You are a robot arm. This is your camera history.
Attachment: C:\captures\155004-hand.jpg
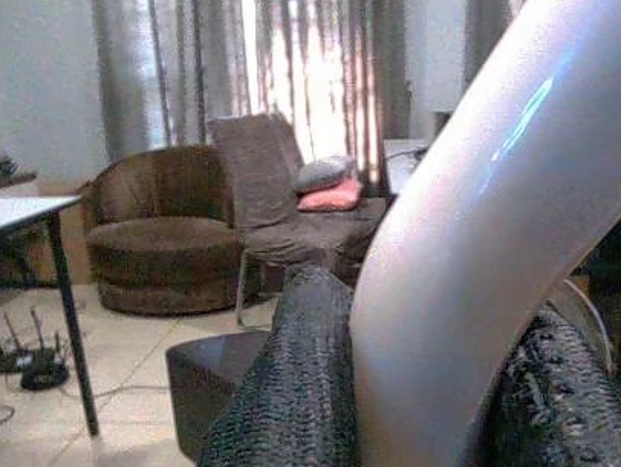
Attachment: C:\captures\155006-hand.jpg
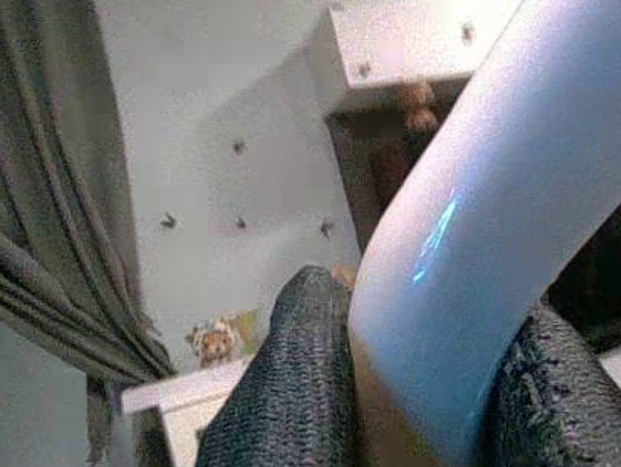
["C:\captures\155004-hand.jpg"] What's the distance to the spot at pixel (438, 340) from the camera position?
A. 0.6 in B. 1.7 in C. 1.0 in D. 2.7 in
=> D.
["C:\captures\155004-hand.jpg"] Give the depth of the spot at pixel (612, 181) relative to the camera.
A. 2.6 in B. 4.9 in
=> A.
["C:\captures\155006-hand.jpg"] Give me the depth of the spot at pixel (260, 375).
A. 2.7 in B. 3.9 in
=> A.
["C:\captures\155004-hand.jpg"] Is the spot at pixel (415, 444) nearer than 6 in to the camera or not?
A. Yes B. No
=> A.
